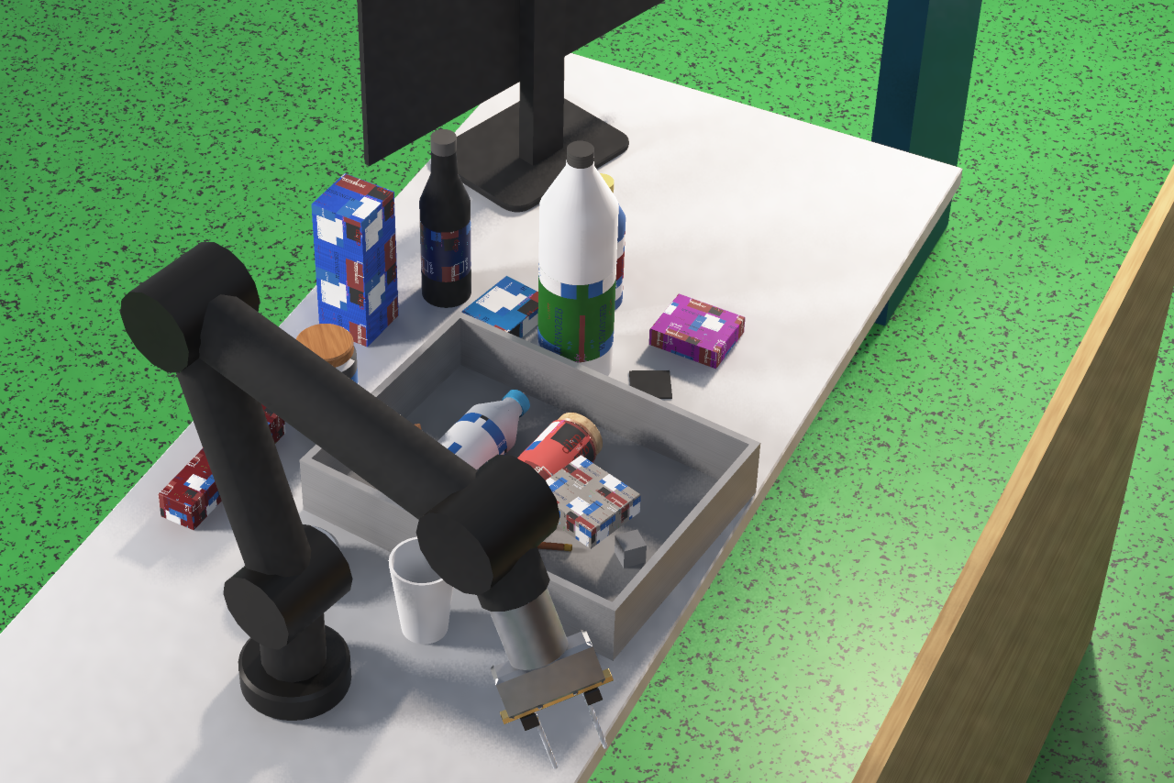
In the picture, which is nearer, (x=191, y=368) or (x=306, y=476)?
(x=191, y=368)

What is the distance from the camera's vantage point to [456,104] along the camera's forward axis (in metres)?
3.04

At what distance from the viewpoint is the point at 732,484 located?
8.762 ft

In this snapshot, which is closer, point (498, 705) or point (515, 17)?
point (498, 705)

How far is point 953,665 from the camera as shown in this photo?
2459mm

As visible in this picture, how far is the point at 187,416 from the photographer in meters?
3.94

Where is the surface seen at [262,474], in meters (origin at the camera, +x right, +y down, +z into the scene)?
(-0.306, 0.078, 2.336)

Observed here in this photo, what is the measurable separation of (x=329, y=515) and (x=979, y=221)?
1.98 m

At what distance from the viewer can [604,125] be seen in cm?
324.1

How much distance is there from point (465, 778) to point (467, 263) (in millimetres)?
738

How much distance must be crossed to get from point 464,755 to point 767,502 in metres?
1.44

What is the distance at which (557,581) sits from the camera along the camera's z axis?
2.54 metres

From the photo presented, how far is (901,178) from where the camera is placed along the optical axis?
10.454 feet

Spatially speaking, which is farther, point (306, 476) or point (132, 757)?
point (306, 476)

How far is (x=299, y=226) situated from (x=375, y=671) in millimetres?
1885

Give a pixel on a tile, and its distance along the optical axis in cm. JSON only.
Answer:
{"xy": [652, 382], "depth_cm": 287.8}

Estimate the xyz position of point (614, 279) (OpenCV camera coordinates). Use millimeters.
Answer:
(32, -127, 2803)

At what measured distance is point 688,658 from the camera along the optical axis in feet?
11.75

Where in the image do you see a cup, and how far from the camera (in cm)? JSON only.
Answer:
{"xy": [419, 594], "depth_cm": 250.7}
